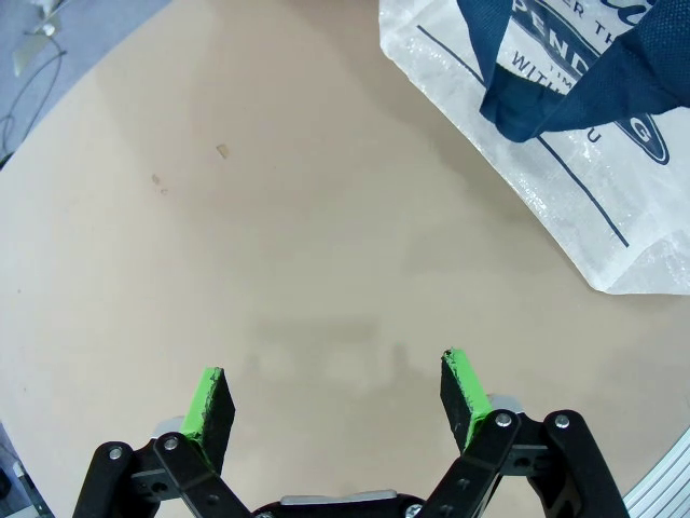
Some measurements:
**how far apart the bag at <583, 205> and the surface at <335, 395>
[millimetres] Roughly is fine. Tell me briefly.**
Around 212 mm, point to point.

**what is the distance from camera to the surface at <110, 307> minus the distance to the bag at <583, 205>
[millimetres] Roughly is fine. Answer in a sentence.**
It's 39 mm farther away.

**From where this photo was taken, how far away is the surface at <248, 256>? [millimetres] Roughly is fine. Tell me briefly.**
262 mm, roughly.

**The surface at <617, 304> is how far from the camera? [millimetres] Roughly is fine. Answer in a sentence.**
The depth is 232 mm.

